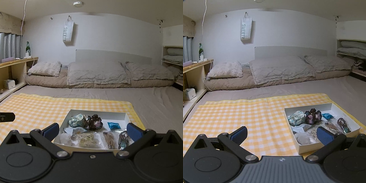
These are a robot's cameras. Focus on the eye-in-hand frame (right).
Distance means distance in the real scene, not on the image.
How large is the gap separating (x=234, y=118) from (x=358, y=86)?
4.210ft

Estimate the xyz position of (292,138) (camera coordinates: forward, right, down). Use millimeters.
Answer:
(381, 72, 182)

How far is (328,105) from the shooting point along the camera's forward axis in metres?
0.58

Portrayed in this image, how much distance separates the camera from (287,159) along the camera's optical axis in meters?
0.06

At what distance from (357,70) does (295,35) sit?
108.8 centimetres

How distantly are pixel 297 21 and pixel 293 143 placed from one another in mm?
1513

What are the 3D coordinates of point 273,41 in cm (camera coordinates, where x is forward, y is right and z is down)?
(129.6, -1.6, -66.7)

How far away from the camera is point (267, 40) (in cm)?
127.3

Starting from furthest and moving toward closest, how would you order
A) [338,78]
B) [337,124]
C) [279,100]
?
[338,78] > [279,100] > [337,124]

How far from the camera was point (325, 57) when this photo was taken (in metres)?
1.43

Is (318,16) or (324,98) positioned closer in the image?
(324,98)

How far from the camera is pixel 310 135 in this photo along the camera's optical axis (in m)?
0.38

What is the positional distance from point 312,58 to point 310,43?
27.3 cm

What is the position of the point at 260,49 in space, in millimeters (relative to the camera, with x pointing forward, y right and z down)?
(1291, -189, -546)

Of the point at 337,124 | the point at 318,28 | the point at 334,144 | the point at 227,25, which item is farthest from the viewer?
the point at 318,28

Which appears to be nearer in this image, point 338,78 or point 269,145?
point 269,145

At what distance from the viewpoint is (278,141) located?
39.1 centimetres

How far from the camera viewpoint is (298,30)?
130.4 cm

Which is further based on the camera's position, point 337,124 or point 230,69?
point 230,69

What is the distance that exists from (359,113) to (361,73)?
1079 millimetres

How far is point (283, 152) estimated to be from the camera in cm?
33.8

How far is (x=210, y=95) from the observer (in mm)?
833

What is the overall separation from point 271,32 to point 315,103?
108.0 centimetres
